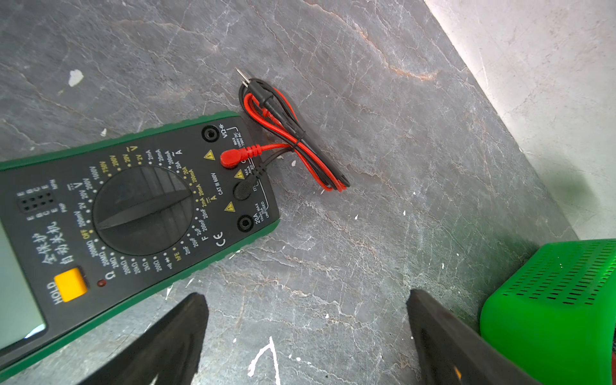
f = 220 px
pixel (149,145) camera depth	119mm
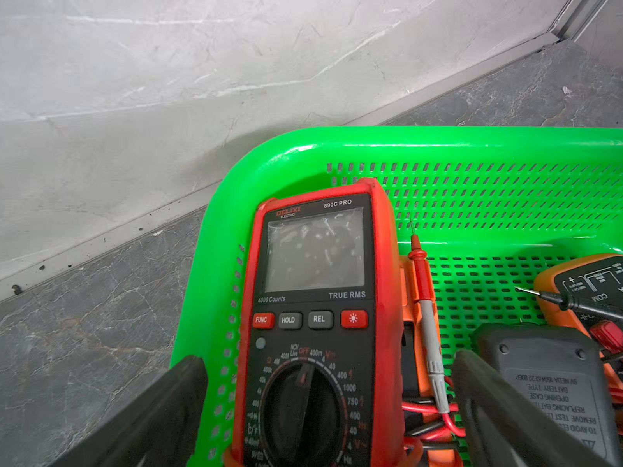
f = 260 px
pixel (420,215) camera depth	205mm
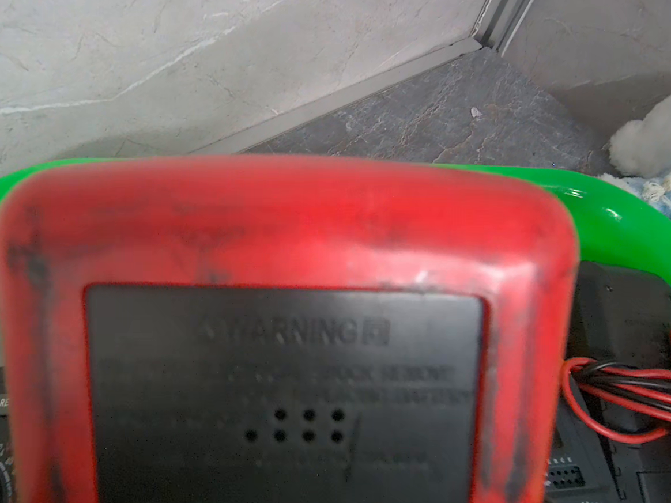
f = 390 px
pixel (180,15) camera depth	251mm
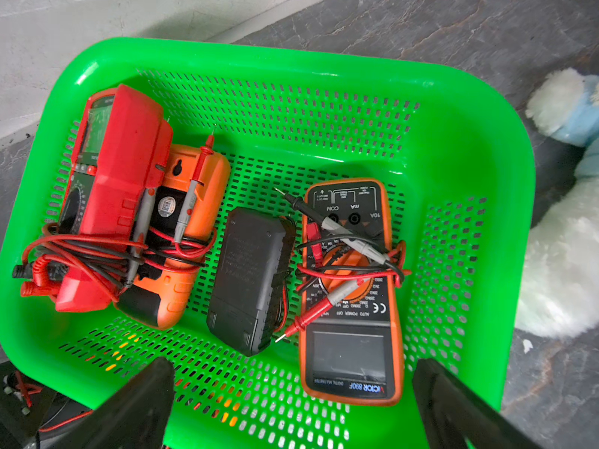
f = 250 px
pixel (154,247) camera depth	233mm
